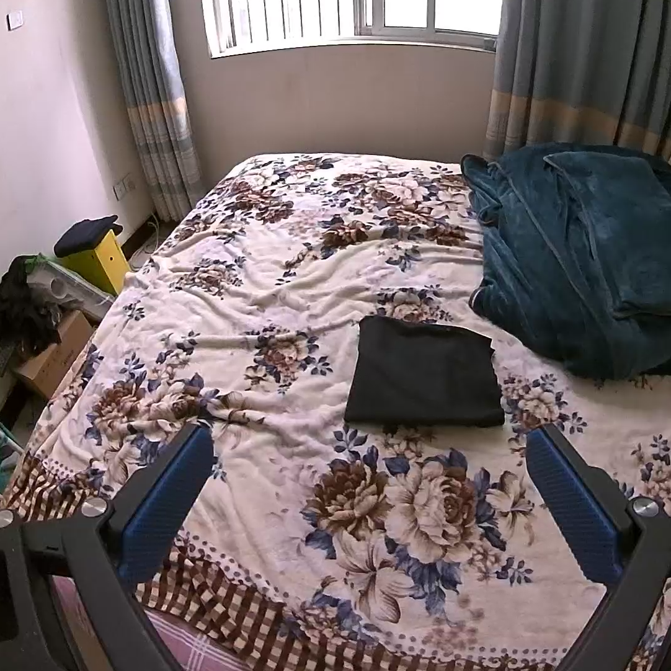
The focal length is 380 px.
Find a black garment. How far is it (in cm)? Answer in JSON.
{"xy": [418, 373], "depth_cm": 75.2}
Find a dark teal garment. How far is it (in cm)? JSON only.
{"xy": [614, 271], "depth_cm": 75.4}
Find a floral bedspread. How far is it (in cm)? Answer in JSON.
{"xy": [359, 560], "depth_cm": 52.6}
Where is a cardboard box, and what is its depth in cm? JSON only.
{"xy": [49, 361], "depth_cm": 109.4}
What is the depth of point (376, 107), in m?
1.551
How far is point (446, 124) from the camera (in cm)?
153.8
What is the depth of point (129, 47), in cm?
122.2
